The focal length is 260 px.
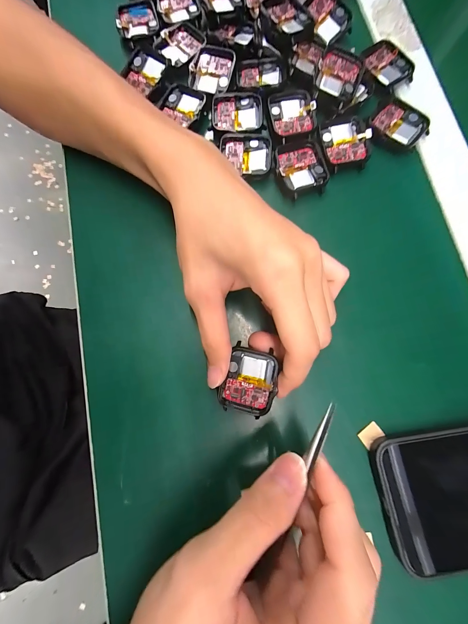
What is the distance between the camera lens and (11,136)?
115.3 centimetres

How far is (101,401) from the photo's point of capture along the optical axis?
0.23m

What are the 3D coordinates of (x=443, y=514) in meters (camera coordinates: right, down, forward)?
(0.129, 0.125, 0.161)

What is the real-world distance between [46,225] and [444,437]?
1.31 m

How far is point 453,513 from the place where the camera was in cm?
16.0

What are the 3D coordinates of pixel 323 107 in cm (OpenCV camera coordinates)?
(7.4, -17.0, 21.8)

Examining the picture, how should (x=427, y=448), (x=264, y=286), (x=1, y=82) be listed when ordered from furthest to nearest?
1. (x=1, y=82)
2. (x=427, y=448)
3. (x=264, y=286)

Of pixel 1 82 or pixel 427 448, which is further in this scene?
pixel 1 82

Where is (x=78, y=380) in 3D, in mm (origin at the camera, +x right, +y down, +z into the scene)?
(-225, 100, 363)

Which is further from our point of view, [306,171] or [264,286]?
[306,171]

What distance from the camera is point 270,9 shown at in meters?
0.22

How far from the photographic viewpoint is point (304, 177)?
0.691 ft

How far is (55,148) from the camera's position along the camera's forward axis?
3.555 feet

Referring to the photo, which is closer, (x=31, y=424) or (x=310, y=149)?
(x=310, y=149)

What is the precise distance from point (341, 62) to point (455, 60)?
0.75m

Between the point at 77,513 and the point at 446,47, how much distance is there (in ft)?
3.77

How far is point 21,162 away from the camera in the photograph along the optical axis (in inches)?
44.61

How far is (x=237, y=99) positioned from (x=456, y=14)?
76.5 centimetres

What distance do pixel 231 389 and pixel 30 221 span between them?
126.1 centimetres

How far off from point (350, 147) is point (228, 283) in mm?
164

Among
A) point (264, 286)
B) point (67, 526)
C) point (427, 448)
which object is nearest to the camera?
point (264, 286)

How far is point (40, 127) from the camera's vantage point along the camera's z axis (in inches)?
8.08

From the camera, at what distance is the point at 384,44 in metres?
0.23
